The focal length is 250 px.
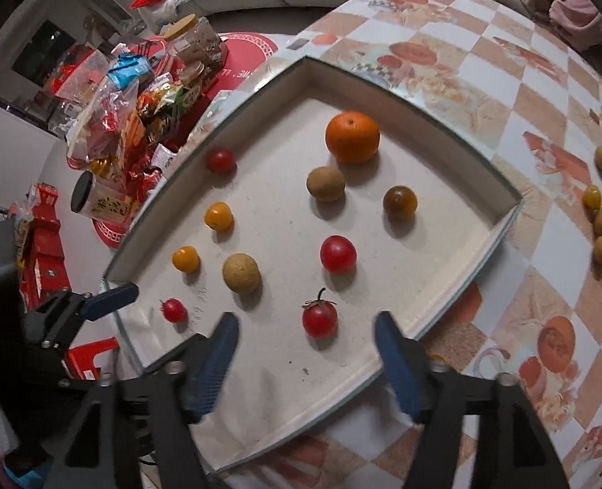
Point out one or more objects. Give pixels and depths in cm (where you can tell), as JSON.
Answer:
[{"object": "checkered tablecloth", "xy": [539, 136]}, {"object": "white tray", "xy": [419, 301], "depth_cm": 14.7}, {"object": "stemmed red tomato", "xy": [318, 318], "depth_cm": 14.3}]

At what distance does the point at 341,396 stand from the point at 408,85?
253 millimetres

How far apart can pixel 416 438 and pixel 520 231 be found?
6.64 inches

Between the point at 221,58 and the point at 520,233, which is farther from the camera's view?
the point at 221,58

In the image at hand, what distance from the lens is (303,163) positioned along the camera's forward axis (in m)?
0.191

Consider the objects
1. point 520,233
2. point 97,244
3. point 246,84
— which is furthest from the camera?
point 97,244

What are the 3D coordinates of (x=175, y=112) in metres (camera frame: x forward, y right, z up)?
(0.439, -0.267, 0.283)

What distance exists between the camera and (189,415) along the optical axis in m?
0.060

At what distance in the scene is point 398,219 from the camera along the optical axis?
16.1 cm

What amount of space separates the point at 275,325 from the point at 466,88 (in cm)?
26.6

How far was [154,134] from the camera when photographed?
0.476m

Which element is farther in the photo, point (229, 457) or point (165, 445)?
point (229, 457)

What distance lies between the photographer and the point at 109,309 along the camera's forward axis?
155 millimetres

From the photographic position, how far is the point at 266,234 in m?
0.185

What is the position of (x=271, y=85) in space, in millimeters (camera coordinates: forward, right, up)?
(186, -26, 137)

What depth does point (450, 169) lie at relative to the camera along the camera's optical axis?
6.09 inches

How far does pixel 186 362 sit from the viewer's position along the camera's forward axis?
80 millimetres

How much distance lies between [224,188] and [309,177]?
0.083 metres
